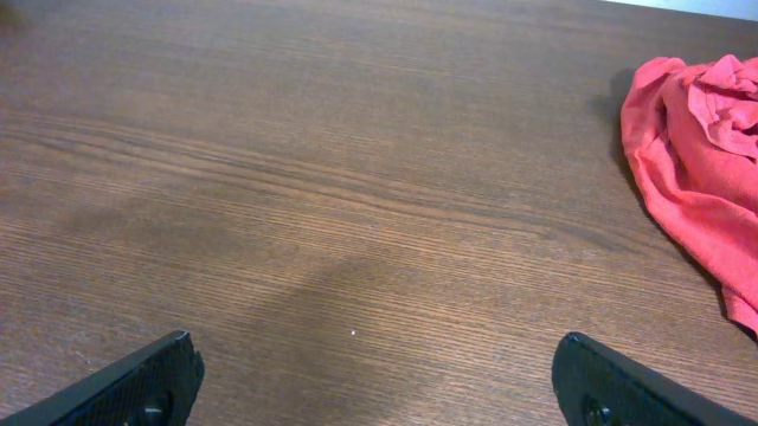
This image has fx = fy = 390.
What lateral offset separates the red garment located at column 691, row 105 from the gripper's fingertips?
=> 0.223 m right
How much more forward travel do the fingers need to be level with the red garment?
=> ~0.207 m
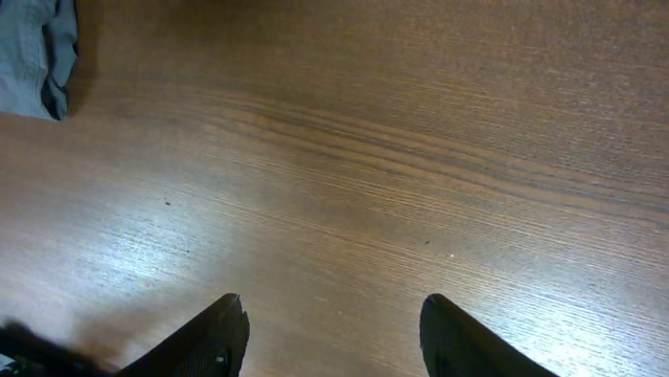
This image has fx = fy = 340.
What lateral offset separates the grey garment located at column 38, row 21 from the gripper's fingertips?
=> 0.279 m left
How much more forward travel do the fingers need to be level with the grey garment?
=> ~0.280 m
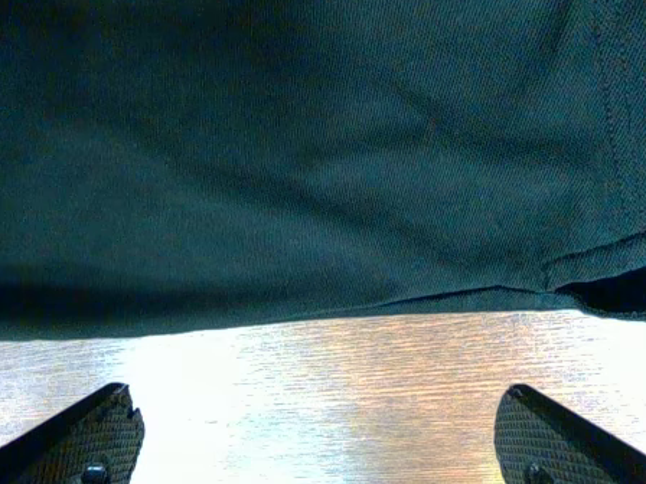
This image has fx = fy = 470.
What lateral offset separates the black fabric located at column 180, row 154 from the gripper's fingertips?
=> 0.050 m left
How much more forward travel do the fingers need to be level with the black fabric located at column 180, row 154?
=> ~0.098 m
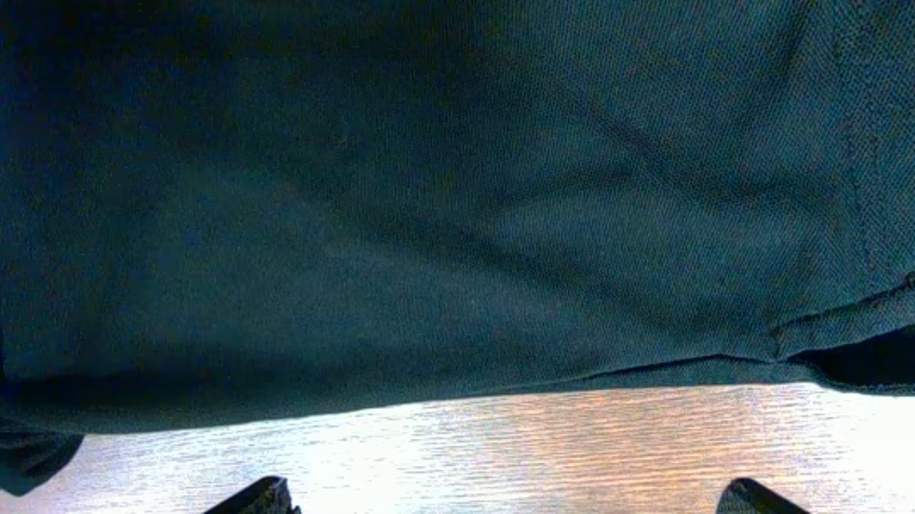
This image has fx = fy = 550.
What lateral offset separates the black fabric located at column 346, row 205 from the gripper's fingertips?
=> 0.050 m left
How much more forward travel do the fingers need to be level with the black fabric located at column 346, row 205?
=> ~0.097 m
